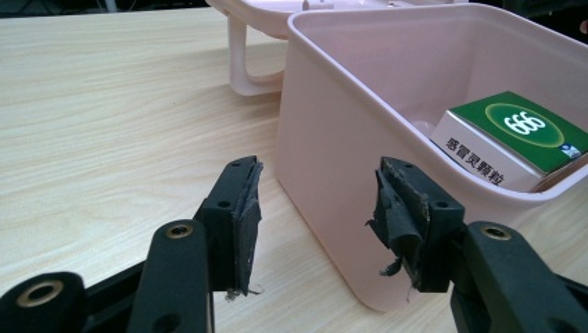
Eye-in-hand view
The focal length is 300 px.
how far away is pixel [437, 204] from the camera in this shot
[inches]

I'd say 3.0in.

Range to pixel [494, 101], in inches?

Roughly 9.5in.

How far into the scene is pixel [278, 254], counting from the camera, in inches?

Pixel [278, 254] sits about 8.2in away.

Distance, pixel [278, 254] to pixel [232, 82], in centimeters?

Looks like 17.1cm.

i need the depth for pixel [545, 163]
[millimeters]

I'd say 193mm.

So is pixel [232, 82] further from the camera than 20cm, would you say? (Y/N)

Y.

